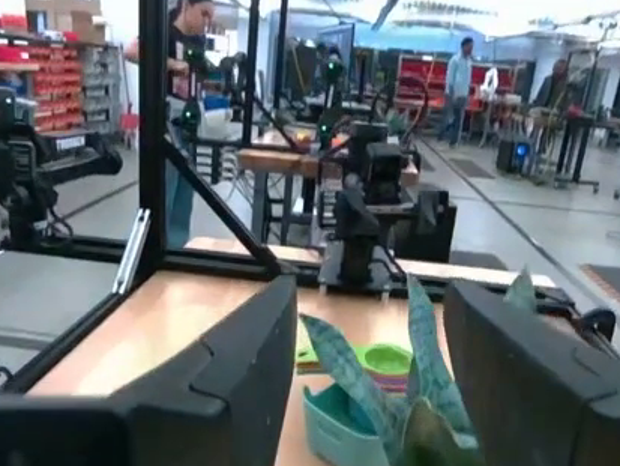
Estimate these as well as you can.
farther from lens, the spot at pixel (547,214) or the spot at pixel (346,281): The spot at pixel (547,214).
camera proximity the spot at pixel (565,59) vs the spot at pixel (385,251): The spot at pixel (385,251).
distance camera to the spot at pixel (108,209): 379.2 cm.
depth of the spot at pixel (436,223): 63.2 cm.
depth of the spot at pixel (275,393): 8.2 cm.
